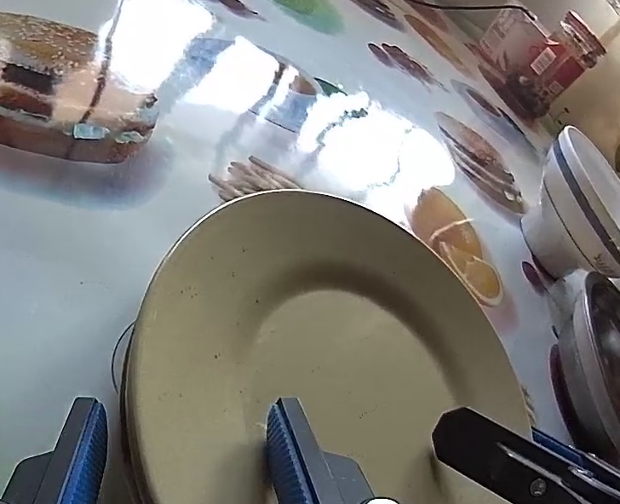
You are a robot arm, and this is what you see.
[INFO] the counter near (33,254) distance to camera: 13.5 cm.
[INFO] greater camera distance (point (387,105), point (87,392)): Point (387,105).
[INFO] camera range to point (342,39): 35.3 cm.
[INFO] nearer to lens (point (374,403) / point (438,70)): Point (374,403).
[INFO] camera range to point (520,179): 41.9 cm.
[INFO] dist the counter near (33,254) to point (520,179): 39.0 cm.
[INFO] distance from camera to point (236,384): 12.5 cm.
